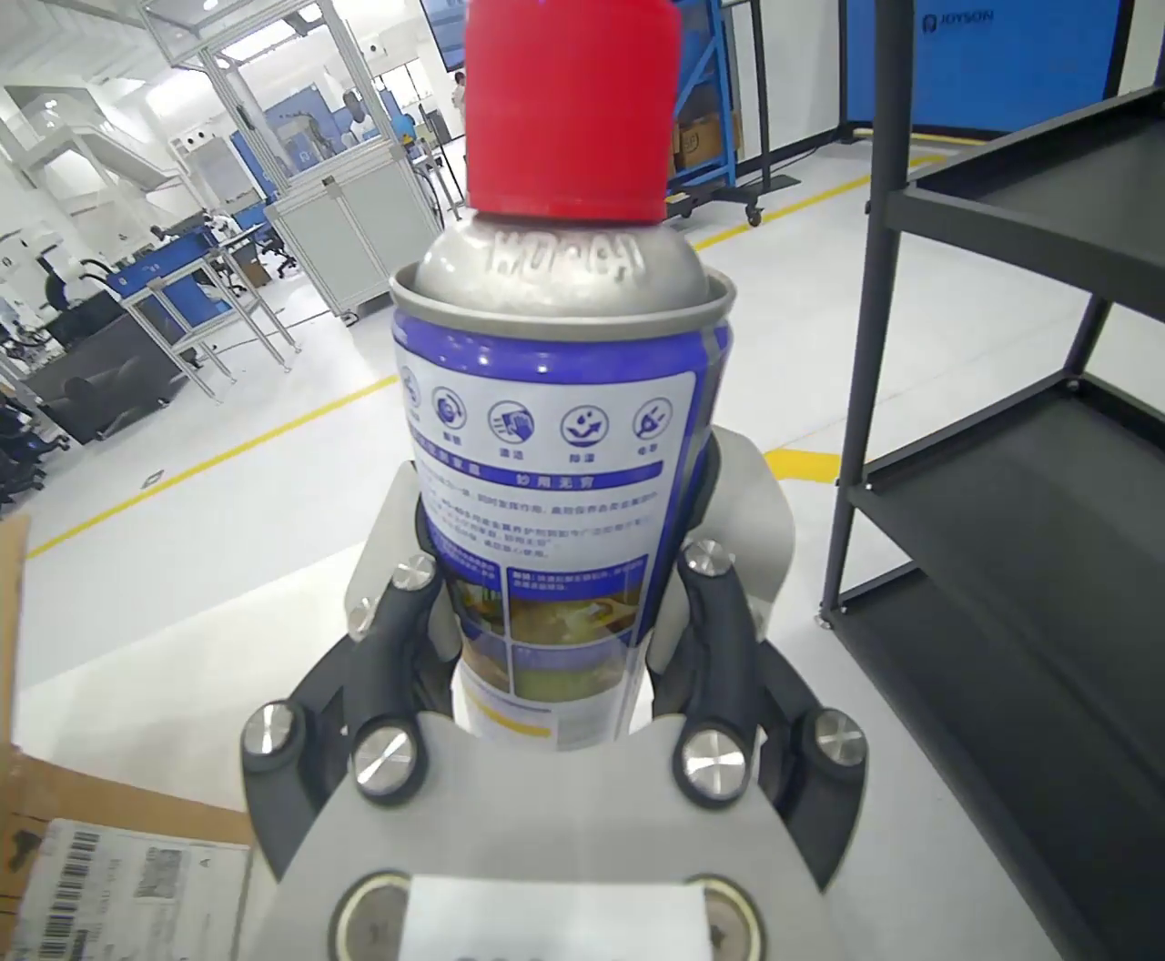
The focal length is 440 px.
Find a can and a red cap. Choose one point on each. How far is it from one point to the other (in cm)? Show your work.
Can: pixel (560, 361), depth ~ 6.0 cm
Red cap: pixel (572, 85), depth ~ 5.4 cm
Offset across the image ~ 3.5 cm
Depth offset = 6.0 - 5.4 = 0.6 cm
Total distance = sqrt(offset across the image**2 + depth offset**2) = sqrt(3.5**2 + 0.6**2) = 3.6 cm
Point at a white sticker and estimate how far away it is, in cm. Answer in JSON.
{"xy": [459, 919], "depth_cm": 4.2}
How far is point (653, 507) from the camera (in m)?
0.078
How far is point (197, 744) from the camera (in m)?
0.330
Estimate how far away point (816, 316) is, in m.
1.480
